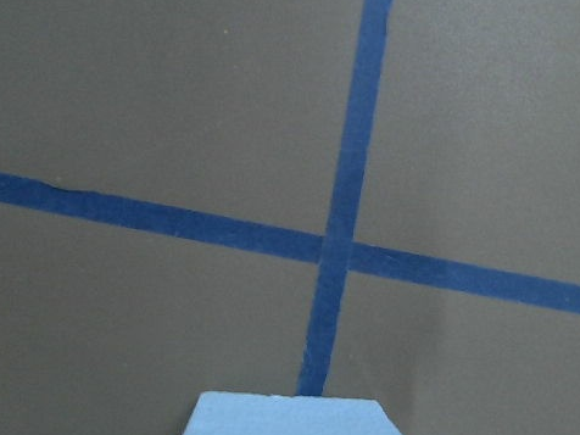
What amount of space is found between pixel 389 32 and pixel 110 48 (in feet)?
0.320

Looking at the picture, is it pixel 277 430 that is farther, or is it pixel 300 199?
pixel 300 199

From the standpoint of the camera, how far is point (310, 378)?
0.628 ft

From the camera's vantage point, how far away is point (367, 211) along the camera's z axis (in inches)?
7.73

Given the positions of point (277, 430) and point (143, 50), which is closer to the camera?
point (277, 430)

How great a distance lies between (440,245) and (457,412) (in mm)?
58

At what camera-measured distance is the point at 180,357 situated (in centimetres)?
19.0

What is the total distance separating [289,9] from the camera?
199mm

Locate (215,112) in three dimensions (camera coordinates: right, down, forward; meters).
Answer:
(-0.026, -0.036, 0.196)

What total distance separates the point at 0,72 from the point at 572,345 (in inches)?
8.65

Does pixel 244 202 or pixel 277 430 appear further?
pixel 244 202

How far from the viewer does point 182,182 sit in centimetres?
19.4

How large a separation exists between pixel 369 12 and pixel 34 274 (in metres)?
0.147

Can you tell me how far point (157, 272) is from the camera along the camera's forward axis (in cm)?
19.1

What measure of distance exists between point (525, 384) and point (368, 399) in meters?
0.055

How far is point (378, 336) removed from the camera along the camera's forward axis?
0.635 ft

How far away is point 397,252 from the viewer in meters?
0.196

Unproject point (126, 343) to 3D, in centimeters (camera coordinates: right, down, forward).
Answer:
(-5.6, 4.3, 18.9)

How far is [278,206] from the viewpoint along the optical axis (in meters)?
0.195

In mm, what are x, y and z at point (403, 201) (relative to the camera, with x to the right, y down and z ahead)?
(40, -5, 197)

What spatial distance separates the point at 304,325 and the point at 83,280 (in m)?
0.077
